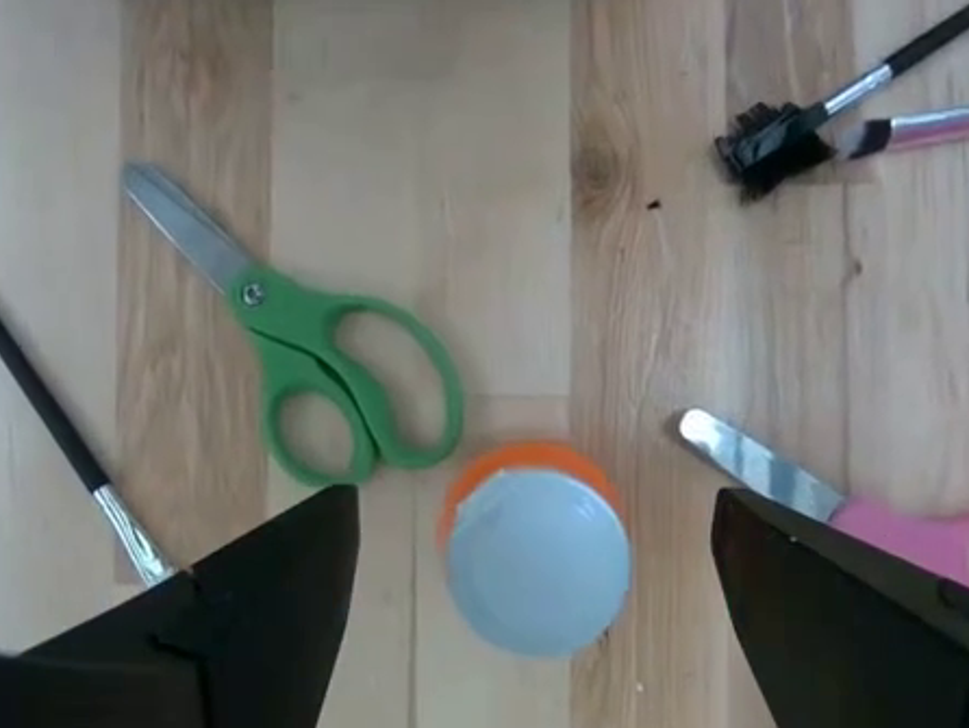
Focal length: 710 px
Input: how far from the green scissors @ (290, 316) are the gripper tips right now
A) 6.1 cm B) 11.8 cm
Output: B
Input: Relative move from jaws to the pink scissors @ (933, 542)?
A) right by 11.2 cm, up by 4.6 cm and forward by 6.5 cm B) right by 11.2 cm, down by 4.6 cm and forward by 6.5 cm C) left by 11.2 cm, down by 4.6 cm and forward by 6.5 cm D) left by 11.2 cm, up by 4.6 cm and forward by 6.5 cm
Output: B
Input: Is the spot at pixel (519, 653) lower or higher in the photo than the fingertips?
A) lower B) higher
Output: A
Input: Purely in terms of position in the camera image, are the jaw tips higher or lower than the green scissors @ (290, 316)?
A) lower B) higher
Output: A
